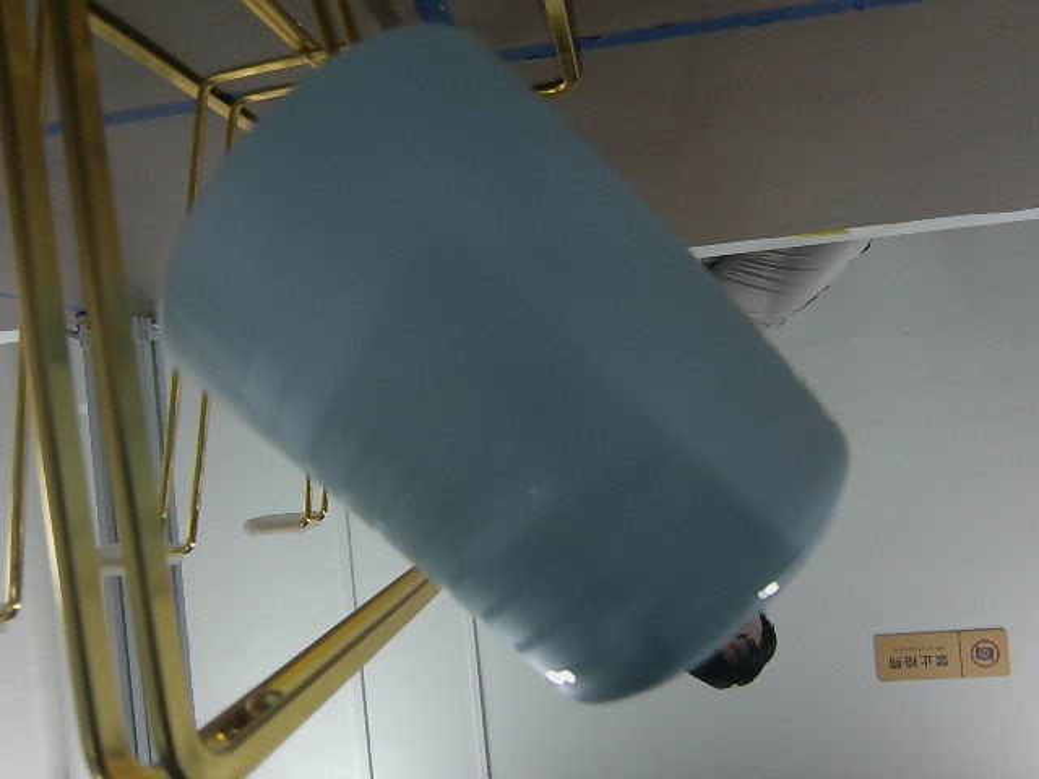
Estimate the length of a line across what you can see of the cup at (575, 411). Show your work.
Real span ≈ 11.1 cm
Edge pixels: (247, 136), (778, 582)
Apparent span = sqrt((778 - 247)^2 + (582 - 136)^2) = 693 px
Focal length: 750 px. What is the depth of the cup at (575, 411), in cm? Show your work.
Depth = focal length * real span / apparent span = 750 * 11.1 / 693 = 12.0 cm
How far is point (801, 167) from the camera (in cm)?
43.8
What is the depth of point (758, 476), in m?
0.126
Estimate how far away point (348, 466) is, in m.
0.123
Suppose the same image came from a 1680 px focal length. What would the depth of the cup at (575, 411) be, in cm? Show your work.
Depth = focal length * real span / apparent span = 1680 * 11.1 / 693 = 26.9 cm
